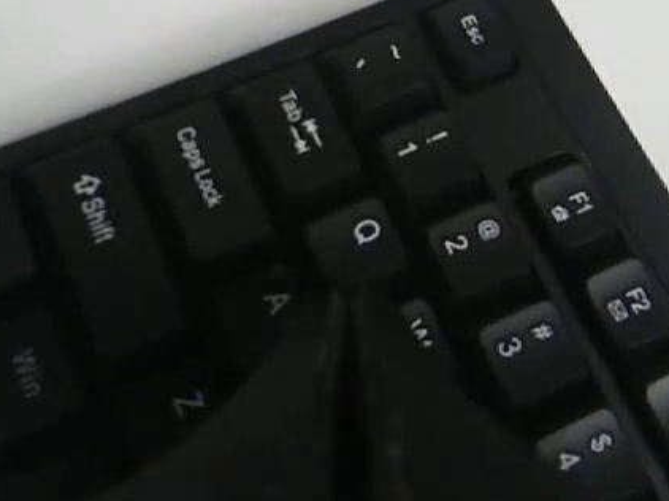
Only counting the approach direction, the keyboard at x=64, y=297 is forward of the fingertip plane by 0.014 m.
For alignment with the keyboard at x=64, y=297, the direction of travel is left.
